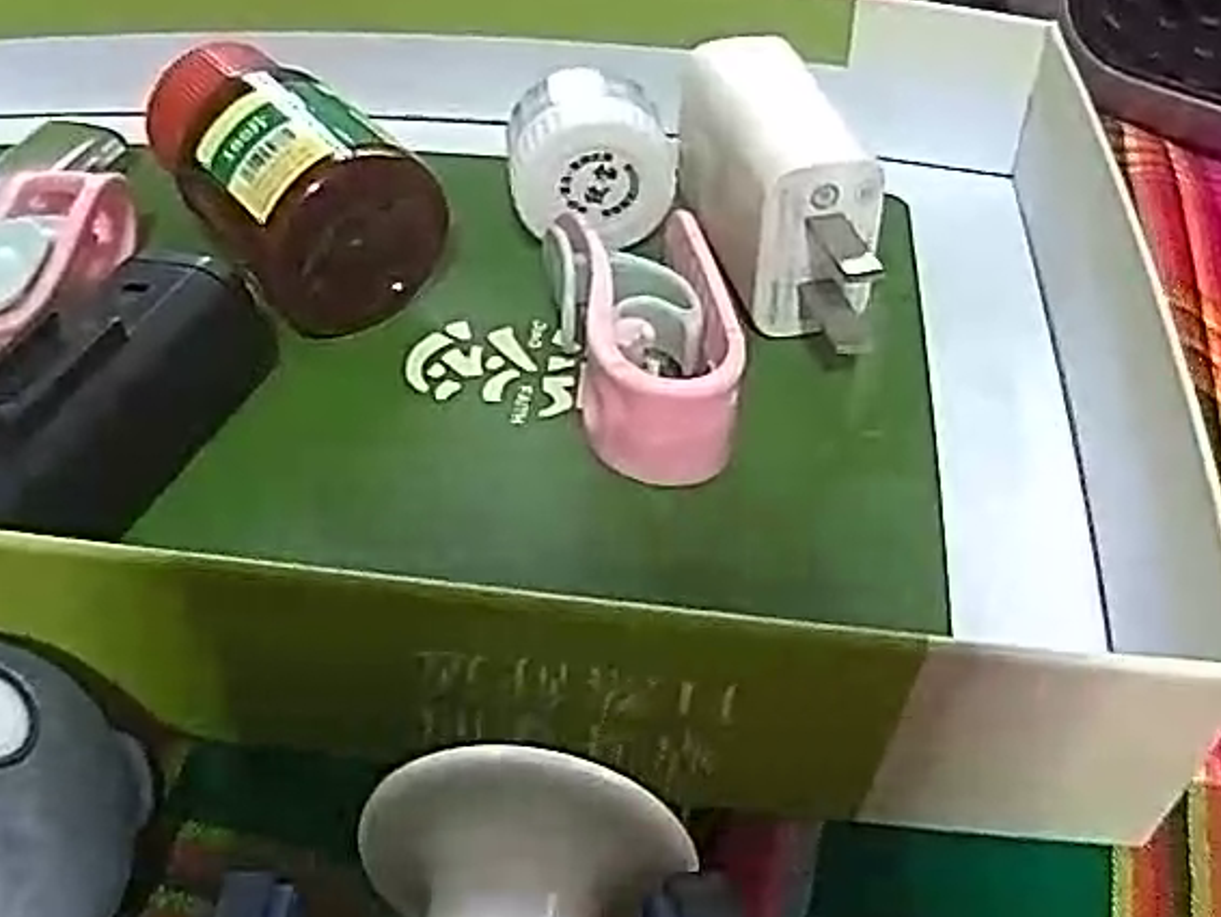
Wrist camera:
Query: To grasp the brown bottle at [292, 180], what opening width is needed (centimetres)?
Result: 3.0 centimetres
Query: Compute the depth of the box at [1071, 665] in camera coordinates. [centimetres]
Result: 12.0 centimetres
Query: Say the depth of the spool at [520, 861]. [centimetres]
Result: 11.8 centimetres
